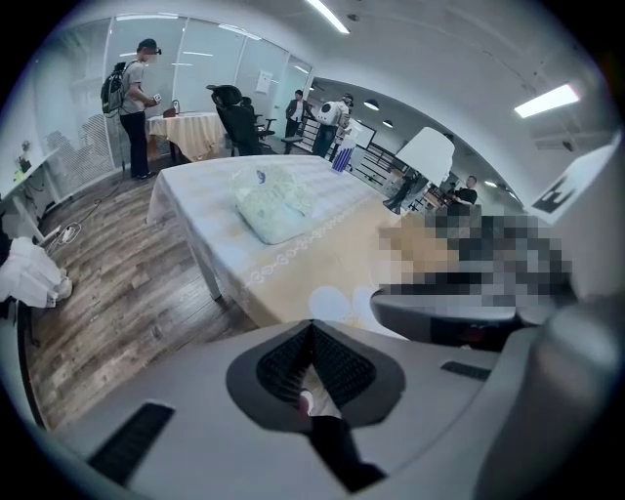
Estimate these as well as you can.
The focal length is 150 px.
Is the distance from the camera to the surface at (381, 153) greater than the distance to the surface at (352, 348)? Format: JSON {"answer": true}
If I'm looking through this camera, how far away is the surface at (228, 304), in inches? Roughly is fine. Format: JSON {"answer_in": 32}
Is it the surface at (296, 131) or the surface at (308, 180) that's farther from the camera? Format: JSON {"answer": "surface at (296, 131)"}
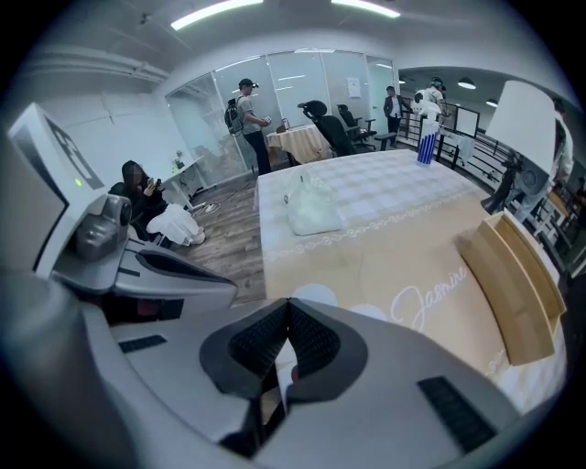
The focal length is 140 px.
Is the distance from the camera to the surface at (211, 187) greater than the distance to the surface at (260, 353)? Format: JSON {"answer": true}
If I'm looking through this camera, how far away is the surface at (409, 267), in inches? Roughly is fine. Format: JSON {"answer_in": 7}
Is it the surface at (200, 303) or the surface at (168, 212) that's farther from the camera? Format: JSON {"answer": "surface at (168, 212)"}
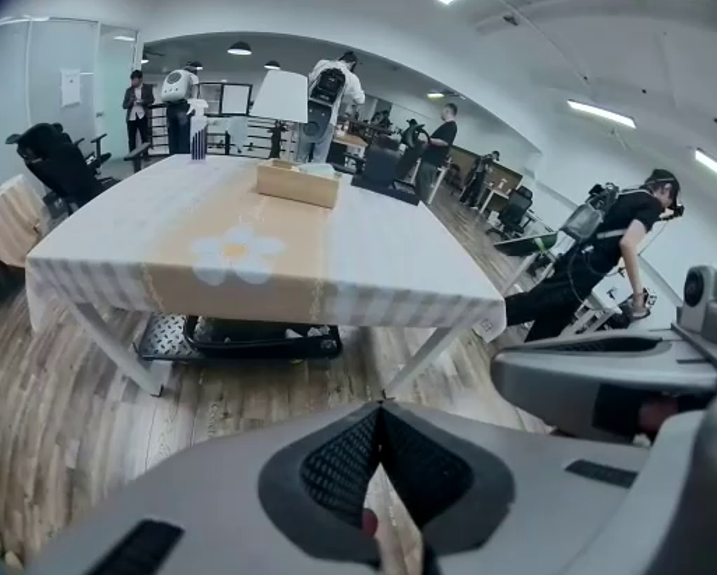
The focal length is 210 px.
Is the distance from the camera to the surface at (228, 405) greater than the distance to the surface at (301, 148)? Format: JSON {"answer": false}
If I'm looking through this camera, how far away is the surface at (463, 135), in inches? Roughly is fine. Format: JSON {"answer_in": 184}
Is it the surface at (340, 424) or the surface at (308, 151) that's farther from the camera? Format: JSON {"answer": "surface at (308, 151)"}
